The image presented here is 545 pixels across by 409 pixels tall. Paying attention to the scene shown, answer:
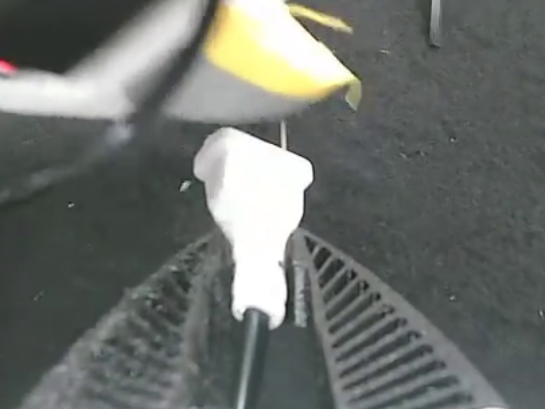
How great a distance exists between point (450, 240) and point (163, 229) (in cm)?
10.3

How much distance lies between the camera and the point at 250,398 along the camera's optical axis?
115mm

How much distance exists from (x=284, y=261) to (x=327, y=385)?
3.7cm

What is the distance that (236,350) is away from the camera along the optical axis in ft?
0.385

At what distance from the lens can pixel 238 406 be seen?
11.3cm

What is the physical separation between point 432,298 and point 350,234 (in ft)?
0.120

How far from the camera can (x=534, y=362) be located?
8.59 inches

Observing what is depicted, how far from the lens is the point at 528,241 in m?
0.231

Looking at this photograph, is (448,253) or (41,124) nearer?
(41,124)

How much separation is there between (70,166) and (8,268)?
0.035m

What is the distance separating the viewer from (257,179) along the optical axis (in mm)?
132

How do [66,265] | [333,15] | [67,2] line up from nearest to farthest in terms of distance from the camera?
[67,2] < [66,265] < [333,15]

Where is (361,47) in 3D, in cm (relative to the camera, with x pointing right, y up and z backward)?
(3.5, 6.1, -23.5)

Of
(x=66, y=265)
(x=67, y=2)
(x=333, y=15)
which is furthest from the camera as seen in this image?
(x=333, y=15)

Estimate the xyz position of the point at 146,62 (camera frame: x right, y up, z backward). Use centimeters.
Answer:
(-1.9, 2.2, -9.4)

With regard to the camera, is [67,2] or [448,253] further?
[448,253]

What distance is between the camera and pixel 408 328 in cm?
10.0

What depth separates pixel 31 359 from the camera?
0.583ft

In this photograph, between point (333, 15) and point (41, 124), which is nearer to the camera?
point (41, 124)

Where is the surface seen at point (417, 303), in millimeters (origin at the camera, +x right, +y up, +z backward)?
(51, -34, -213)

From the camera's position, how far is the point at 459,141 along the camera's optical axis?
0.236 metres

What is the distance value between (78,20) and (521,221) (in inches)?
7.67
